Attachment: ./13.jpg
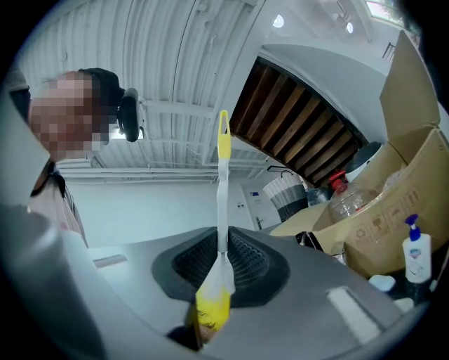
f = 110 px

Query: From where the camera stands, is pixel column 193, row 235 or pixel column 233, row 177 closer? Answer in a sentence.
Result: Pixel column 193, row 235 is nearer the lens.
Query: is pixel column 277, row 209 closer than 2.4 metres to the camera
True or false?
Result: true
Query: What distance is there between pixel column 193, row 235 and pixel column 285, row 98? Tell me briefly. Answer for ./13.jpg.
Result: About 1.87 metres apart.
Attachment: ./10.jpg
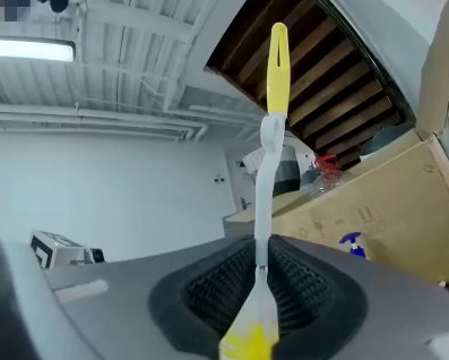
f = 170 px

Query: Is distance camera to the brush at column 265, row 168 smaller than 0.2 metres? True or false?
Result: true
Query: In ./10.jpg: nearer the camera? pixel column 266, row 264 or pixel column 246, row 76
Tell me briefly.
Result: Pixel column 266, row 264, I think.
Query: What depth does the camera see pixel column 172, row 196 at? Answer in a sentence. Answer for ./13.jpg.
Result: It's about 2.20 metres away.
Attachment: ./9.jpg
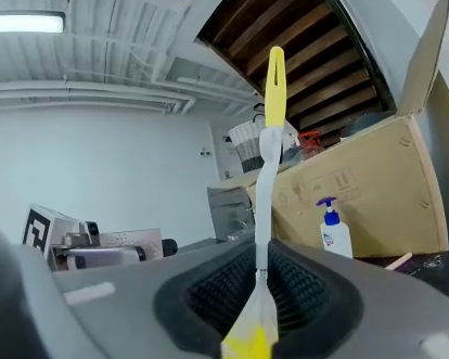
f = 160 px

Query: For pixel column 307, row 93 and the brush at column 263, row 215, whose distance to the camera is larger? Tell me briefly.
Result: Looks like pixel column 307, row 93.
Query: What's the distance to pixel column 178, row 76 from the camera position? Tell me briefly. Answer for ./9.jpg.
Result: Depth: 2.11 metres.
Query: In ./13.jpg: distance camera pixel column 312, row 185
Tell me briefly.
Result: Somewhere near 1.85 metres.
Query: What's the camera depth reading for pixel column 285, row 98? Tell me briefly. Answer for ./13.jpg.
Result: Around 1.22 metres.
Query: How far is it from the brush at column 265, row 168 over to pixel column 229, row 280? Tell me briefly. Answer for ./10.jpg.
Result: Estimated: 0.07 metres.
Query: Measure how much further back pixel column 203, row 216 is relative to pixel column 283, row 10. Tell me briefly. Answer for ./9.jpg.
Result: Looks like 1.78 metres.
